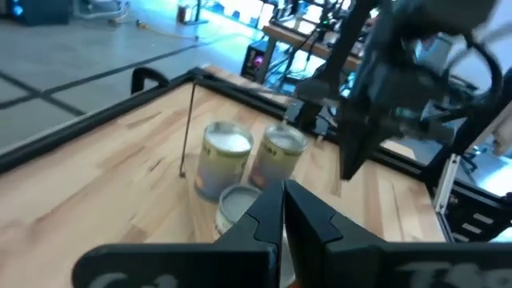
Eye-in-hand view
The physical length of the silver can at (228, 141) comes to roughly 0.114 metres.
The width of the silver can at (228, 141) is 0.063 metres.
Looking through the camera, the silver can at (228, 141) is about 0.339 metres away.
